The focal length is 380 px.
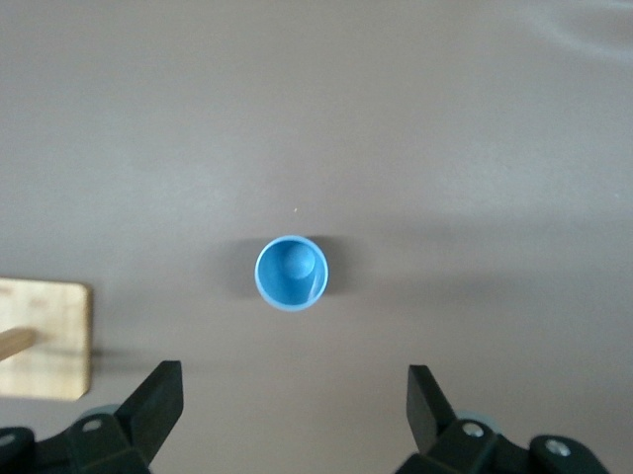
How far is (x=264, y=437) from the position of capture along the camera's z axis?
0.54 m

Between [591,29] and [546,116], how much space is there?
0.12m

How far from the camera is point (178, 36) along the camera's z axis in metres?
0.49

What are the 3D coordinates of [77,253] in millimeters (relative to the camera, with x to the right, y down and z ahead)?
(-325, 16, 512)

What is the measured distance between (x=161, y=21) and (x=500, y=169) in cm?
48.5

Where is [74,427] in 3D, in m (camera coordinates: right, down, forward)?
(-0.068, 0.051, 0.105)

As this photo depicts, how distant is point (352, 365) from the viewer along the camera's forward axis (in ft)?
1.74

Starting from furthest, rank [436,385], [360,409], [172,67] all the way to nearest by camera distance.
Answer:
[360,409] → [172,67] → [436,385]

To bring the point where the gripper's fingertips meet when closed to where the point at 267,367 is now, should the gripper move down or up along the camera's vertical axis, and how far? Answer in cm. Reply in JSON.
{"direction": "down", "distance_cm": 11.3}

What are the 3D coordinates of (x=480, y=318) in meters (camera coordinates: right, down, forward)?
(0.221, 0.107, 0.526)

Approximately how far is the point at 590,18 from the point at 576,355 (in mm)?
452

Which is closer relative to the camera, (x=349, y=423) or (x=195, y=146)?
(x=195, y=146)

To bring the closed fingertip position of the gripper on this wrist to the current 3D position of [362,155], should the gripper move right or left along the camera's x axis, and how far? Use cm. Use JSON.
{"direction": "right", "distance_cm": 6.7}

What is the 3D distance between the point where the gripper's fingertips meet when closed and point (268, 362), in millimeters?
383

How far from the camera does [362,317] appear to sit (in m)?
0.52

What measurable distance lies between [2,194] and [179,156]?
241 millimetres

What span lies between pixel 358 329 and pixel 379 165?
223mm

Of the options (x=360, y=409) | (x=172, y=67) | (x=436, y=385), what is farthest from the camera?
(x=360, y=409)

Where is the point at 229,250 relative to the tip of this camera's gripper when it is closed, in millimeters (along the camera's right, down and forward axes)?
(-110, -50, 350)

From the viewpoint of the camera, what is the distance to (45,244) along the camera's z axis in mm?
510

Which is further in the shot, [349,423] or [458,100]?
[349,423]

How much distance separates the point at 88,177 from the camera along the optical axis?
1.653 ft

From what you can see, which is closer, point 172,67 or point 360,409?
point 172,67

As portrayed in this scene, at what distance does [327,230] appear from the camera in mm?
514

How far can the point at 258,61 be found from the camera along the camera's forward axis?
1.625 ft

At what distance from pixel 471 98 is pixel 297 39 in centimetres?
24.0

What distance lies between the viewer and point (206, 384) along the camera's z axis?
528 millimetres
